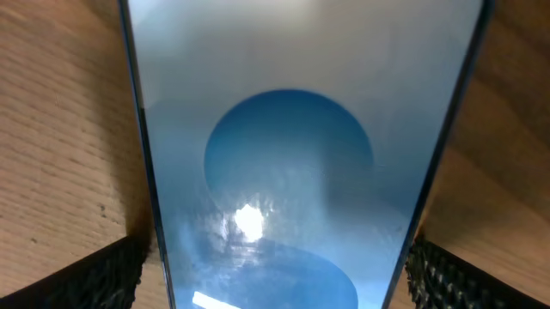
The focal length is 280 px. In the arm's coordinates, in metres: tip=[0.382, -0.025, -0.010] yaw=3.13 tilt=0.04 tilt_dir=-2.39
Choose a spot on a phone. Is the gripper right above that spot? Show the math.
Phone: pixel (296, 91)
Where the gripper would land: (274, 253)
Offset right in the picture ~ 0.005 m
Offset up in the picture ~ 0.057 m
Picture right, in the arm's axes = (cos(yaw), sin(yaw)) = (cos(3.13), sin(3.13)) = (-1.000, 0.012)
Picture up, in the arm's axes = (-sin(yaw), cos(yaw)) = (-0.012, -1.000)
Move = offset right * picture right + offset up * picture up = 0.005 * (-1.000, 0.012) + 0.057 * (-0.012, -1.000) = (-0.006, -0.057) m
New position = tip + move = (0.382, -0.025) + (-0.006, -0.057) = (0.376, -0.082) m
Length of the move = sqrt((-0.006)**2 + (-0.057)**2) = 0.057 m
Lined up (within 0.02 m)? 0.057 >= 0.02, so no
